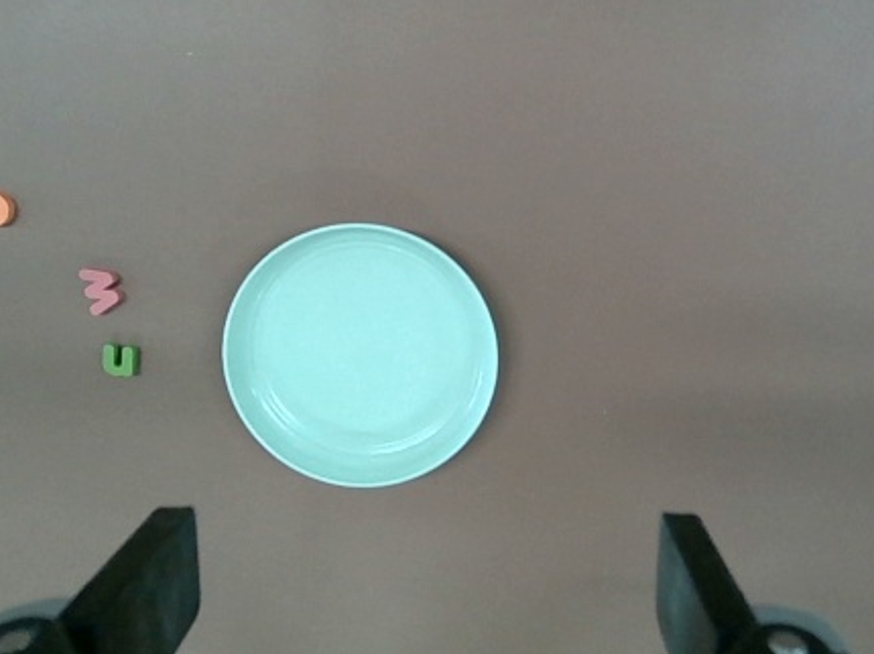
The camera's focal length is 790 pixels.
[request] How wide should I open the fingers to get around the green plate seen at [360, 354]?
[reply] 20.0 centimetres
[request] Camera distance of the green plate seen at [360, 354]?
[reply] 58.7 centimetres
